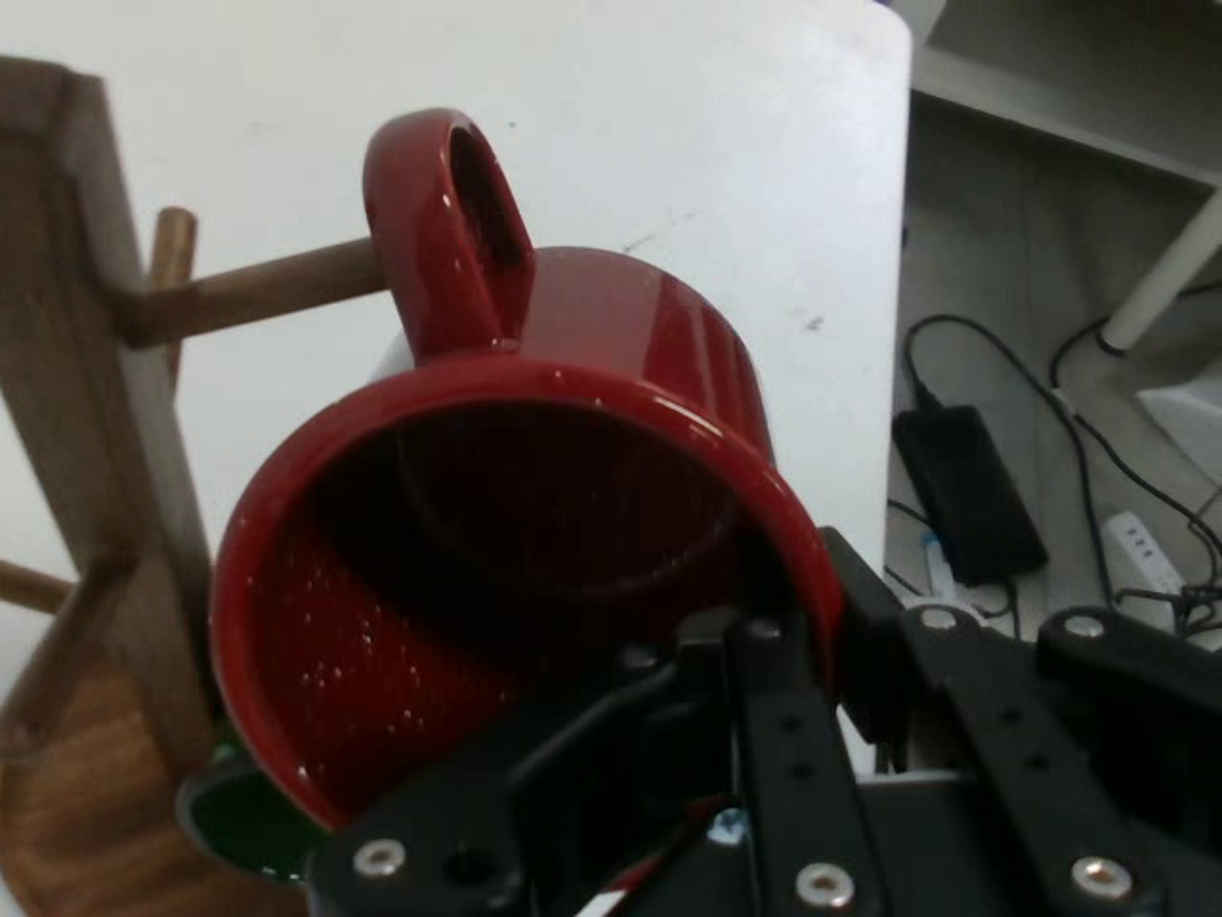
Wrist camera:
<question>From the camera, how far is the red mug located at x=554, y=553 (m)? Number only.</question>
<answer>0.235</answer>
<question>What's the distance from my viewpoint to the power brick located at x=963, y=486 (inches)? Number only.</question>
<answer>45.5</answer>
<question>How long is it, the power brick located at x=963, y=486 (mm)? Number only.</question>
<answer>189</answer>
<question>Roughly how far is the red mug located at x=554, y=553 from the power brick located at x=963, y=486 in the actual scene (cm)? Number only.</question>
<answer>99.0</answer>
